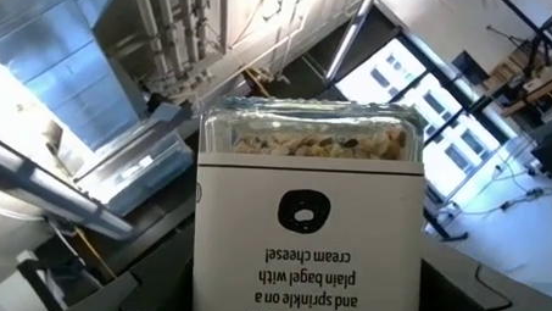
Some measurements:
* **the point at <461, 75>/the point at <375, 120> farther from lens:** the point at <461, 75>
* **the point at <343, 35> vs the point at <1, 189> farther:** the point at <343, 35>
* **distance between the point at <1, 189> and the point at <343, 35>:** 4.14m
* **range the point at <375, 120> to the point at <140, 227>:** 5.09m
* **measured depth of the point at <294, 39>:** 4.93m
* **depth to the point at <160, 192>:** 4.92m
